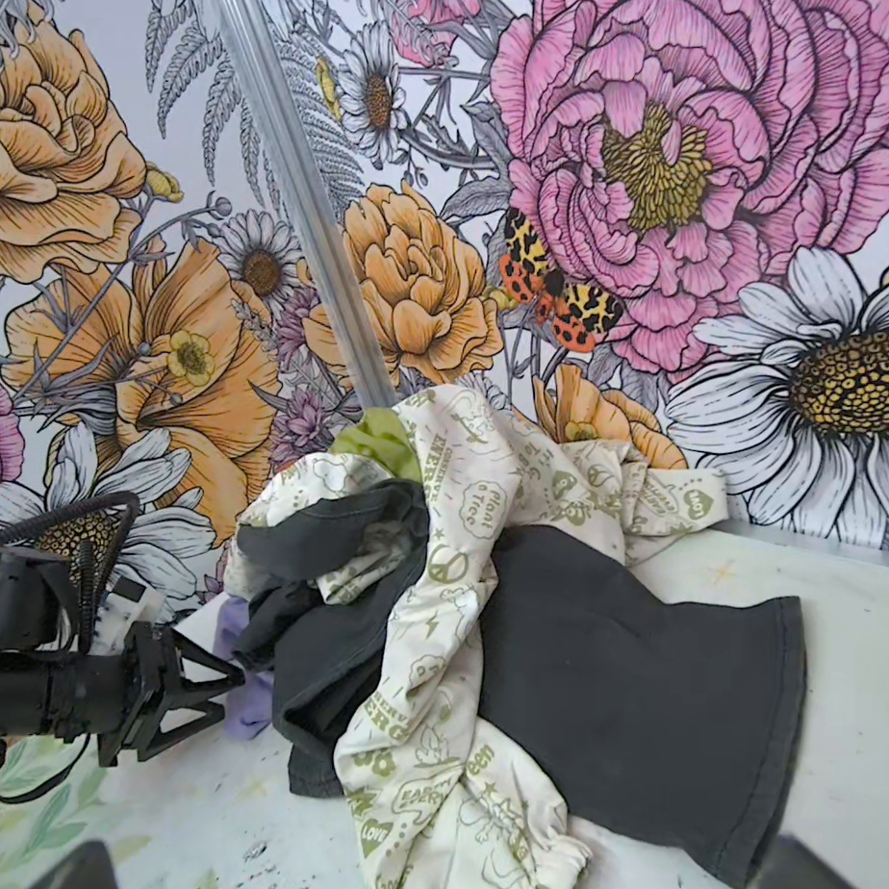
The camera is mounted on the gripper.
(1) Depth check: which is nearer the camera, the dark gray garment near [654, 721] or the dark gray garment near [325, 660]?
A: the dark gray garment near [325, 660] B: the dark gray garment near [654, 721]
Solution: B
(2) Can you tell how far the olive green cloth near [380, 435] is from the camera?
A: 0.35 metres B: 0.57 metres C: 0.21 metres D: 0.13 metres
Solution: B
